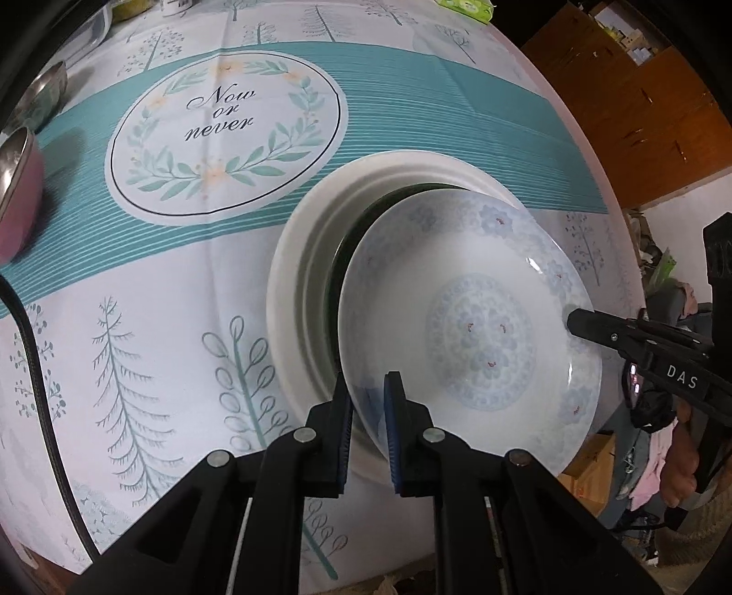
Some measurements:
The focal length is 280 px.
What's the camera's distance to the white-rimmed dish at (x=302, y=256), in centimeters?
14.0 centimeters

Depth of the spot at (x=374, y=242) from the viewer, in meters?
0.141 meters

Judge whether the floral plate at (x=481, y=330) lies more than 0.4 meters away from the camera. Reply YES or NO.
NO

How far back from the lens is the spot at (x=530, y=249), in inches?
6.9 inches

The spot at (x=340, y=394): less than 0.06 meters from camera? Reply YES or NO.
NO

